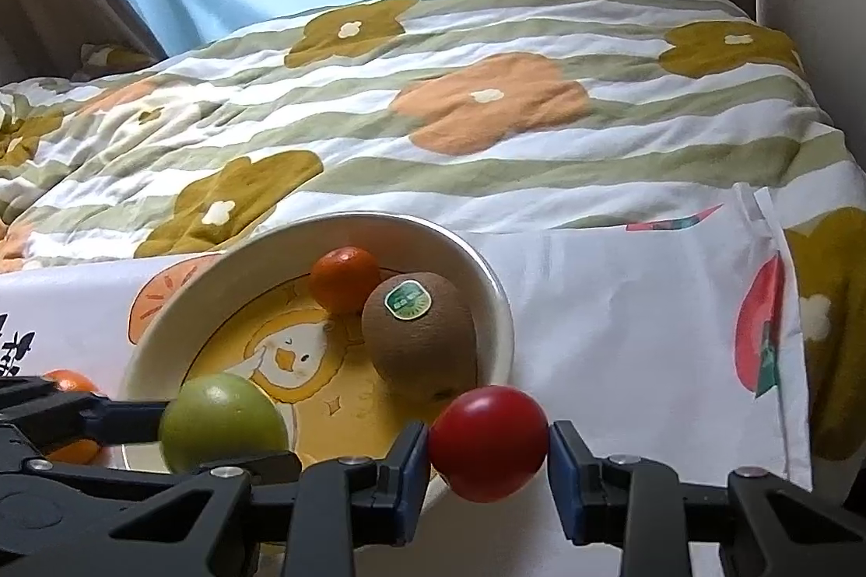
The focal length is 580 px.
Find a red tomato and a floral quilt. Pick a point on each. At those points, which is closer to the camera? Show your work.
Red tomato: pixel (488, 452), depth ~ 13.1 cm
Floral quilt: pixel (476, 98), depth ~ 81.9 cm
Compare the depths: 13.1 < 81.9
Answer: red tomato
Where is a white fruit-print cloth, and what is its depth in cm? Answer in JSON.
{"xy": [631, 326], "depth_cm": 28.0}
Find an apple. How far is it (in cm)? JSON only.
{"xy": [222, 420], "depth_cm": 20.4}
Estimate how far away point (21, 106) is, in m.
1.14
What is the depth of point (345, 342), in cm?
29.5
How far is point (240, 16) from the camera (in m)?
1.47
